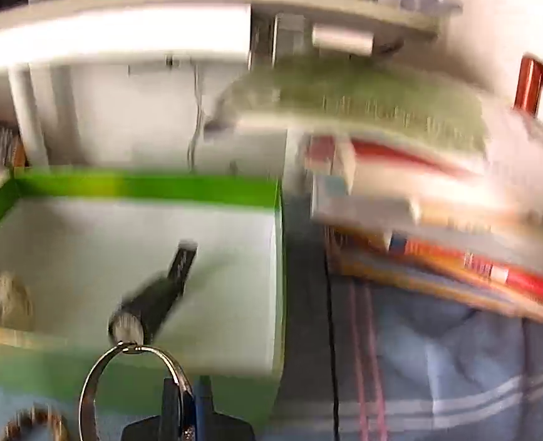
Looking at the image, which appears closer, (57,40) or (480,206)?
(57,40)

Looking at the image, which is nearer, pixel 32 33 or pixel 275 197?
pixel 32 33

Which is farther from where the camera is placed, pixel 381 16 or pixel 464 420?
pixel 464 420

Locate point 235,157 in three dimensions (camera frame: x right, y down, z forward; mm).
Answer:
(-49, -89, 540)

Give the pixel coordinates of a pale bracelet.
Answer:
(5, 295)

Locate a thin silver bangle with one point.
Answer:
(130,385)

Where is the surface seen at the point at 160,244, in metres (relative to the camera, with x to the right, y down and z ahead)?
(-0.106, 0.022, 0.361)

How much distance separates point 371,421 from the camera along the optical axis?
9.29 inches

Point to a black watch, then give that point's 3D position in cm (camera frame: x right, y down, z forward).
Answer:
(153,297), at (-8.7, 5.6, 27.2)

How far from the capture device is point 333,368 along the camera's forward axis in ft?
0.896

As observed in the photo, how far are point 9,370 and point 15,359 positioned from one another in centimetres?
2.2

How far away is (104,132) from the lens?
1.675ft

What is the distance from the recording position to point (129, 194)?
1.149 feet

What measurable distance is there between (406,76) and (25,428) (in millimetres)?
440

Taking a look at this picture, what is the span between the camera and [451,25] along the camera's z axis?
430 mm

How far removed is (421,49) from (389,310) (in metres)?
0.350

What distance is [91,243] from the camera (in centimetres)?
35.4

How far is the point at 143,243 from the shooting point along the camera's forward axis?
36.0 cm

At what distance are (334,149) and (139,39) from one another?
19.8 centimetres

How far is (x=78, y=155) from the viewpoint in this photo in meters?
0.526
